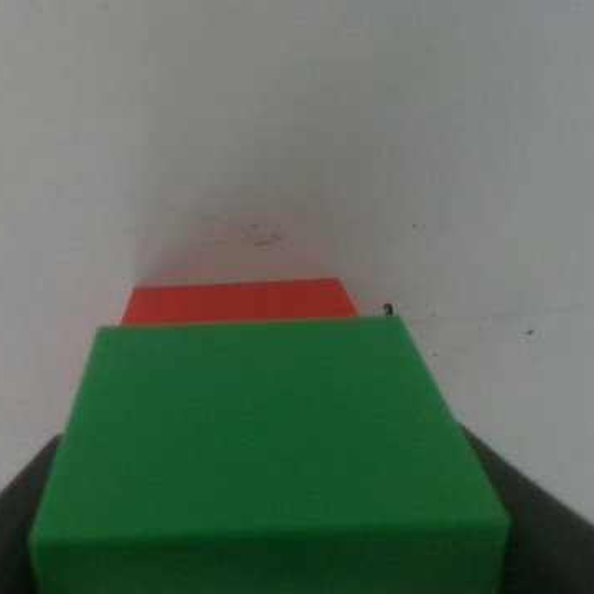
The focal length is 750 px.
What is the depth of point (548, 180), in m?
0.162
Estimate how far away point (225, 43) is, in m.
0.151
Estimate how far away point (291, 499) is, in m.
0.088
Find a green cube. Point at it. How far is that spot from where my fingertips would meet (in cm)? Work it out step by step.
Where the fingertips would meet: pixel (272, 480), depth: about 11.9 cm
Green cube: pixel (268, 471), depth: about 9.2 cm
Forward = object depth - fingertip depth = 9.2 - 11.9 = -2.7 cm
Right of the fingertips: about -0.1 cm
Down from the fingertips: about -0.7 cm
Distance = sqrt(forward^2 + right^2 + down^2) = sqrt((-2.7)^2 + (-0.1)^2 + (-0.7)^2) = 2.8 cm
